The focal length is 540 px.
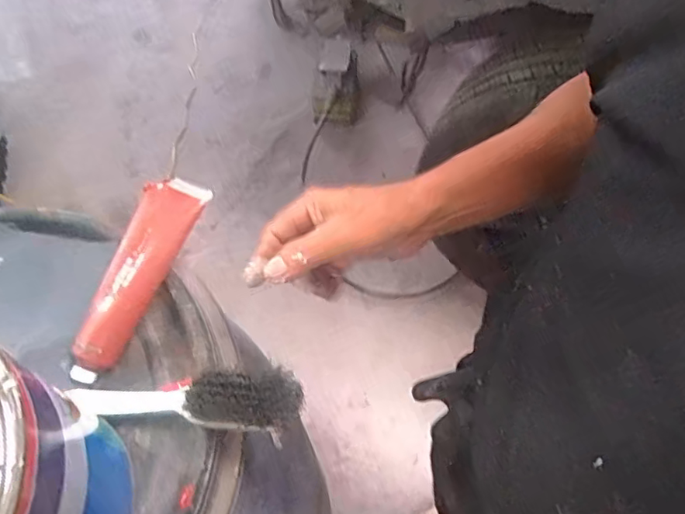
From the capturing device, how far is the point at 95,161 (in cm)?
180.8

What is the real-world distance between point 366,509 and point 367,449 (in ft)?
0.45

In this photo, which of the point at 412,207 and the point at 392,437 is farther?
the point at 392,437

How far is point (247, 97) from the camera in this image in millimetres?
2002

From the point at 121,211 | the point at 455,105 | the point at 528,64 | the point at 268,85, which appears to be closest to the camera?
the point at 528,64

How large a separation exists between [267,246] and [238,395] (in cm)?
11.9

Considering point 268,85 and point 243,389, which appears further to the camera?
point 268,85

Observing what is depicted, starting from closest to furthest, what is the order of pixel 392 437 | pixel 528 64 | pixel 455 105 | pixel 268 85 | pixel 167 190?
pixel 167 190 → pixel 528 64 → pixel 455 105 → pixel 392 437 → pixel 268 85

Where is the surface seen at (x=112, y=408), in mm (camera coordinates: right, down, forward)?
(-175, 116, 420)

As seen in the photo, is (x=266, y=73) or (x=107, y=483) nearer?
(x=107, y=483)

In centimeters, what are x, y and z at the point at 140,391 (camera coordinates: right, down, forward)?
(-15.5, 10.3, 42.0)

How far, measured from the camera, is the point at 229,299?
4.831 ft

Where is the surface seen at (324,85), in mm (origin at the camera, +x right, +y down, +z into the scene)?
(-57, -556, 1759)

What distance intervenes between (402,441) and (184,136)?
1201mm

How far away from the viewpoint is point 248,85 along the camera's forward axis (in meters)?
2.03

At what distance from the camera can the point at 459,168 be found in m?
0.42

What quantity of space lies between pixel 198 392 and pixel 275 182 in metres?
1.46

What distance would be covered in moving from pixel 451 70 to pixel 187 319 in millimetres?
1663

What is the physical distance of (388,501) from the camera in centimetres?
126.6

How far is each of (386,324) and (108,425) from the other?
114.2 cm

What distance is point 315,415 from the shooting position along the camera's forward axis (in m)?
1.36

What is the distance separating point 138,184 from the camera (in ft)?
6.30

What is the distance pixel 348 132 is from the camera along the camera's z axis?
6.165ft
